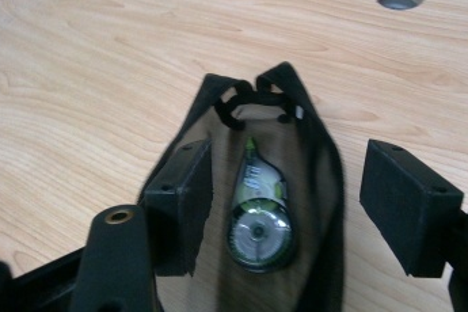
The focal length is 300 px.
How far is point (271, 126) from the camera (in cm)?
25.2
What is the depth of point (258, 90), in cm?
22.5
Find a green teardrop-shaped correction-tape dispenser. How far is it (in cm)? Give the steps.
Position in the image: (262, 232)
Opposite edges: (256, 272), (272, 166)
Span in the image = sqrt((272 - 256)^2 + (272 - 166)^2) = 107 px
Actual span: about 7.5 cm
Depth = focal length * actual span / span in the image = 300 * 7.5 / 107 = 21.0 cm
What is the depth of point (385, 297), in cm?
17.8
